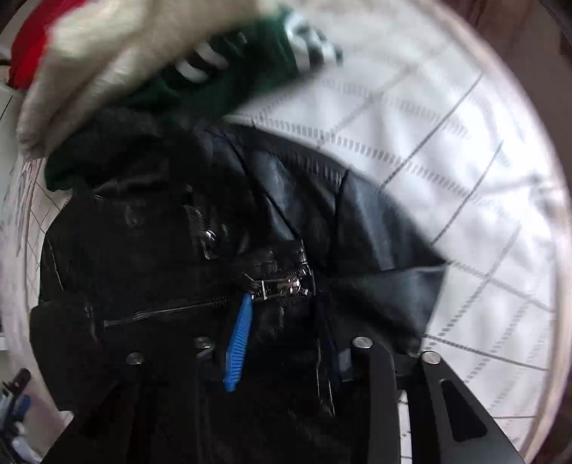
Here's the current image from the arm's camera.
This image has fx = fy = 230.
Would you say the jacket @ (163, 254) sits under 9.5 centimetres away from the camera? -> no
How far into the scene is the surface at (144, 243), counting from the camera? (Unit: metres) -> Estimated at 0.148 metres.
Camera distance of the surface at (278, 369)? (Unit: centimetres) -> Somewhere near 10.9 centimetres.
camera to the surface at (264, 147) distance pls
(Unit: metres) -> Maybe 0.148 metres.
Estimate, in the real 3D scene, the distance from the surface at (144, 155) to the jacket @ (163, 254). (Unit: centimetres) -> Around 9.3 centimetres, point to point.
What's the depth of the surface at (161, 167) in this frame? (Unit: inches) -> Depth: 6.4 inches.
